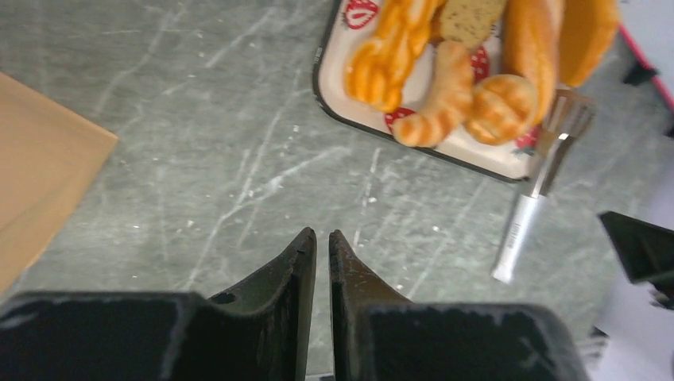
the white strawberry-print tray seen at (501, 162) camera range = 0.471 m
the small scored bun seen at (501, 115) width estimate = 0.065 m
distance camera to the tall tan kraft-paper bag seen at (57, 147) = 0.288 m
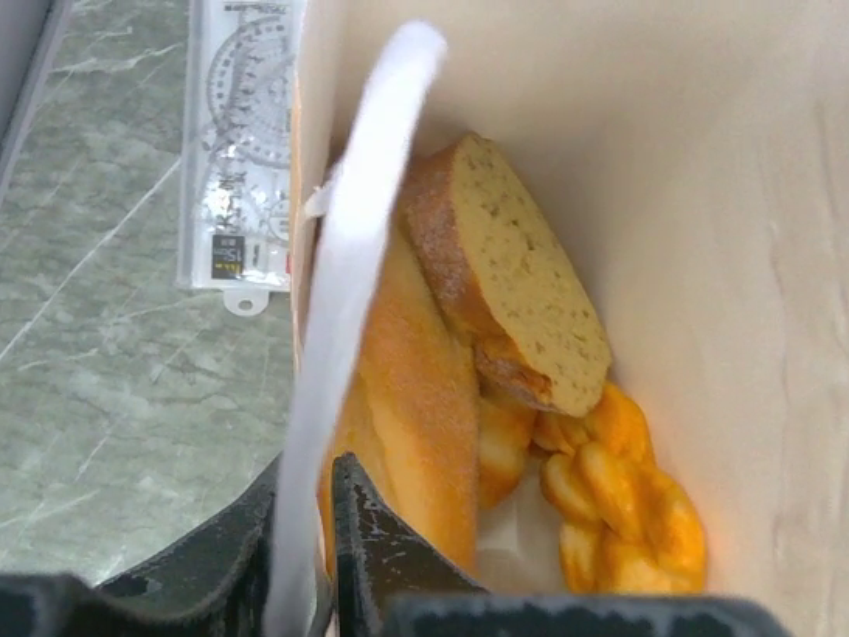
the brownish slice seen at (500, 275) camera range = 0.233 m
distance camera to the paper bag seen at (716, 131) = 0.201 m
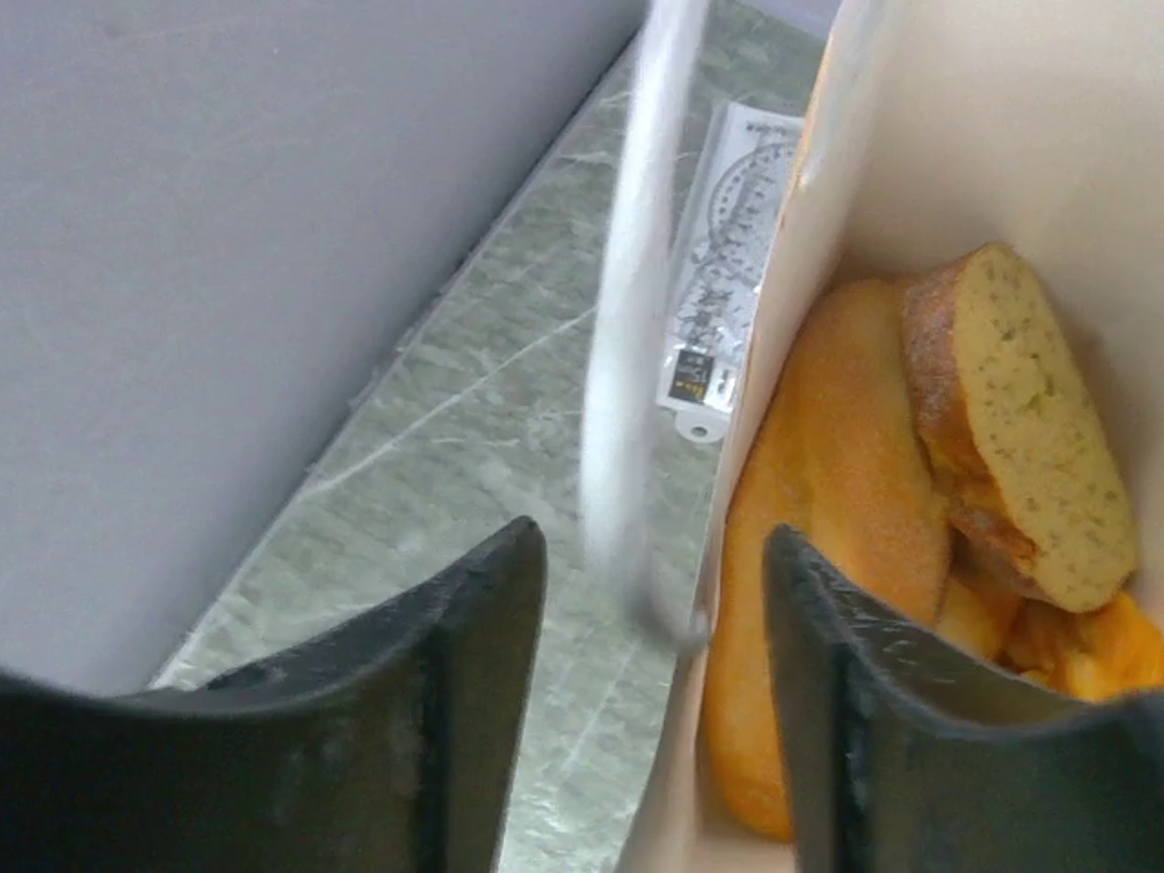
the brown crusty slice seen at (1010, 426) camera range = 0.222 m
